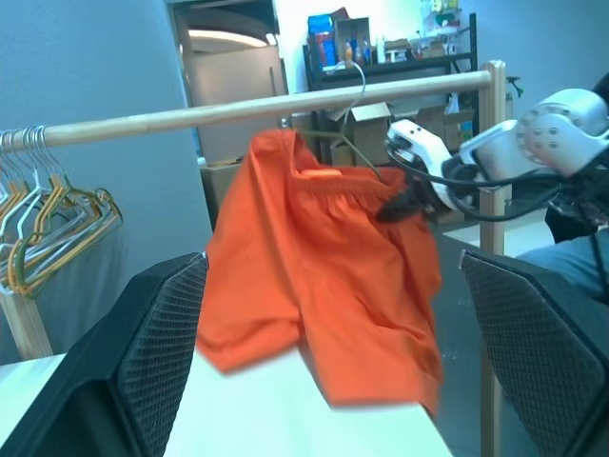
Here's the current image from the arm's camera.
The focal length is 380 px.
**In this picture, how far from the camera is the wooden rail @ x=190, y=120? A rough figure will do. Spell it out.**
forty-nine centimetres

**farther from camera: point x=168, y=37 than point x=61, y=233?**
yes

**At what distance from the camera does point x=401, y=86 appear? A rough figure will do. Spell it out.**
forty-seven centimetres

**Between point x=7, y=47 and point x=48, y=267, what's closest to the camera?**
point x=48, y=267

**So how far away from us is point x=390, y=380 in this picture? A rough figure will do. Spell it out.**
thirty-seven centimetres

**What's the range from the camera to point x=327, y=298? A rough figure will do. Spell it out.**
forty-five centimetres

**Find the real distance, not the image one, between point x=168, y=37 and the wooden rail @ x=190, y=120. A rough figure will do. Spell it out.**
forty-four centimetres

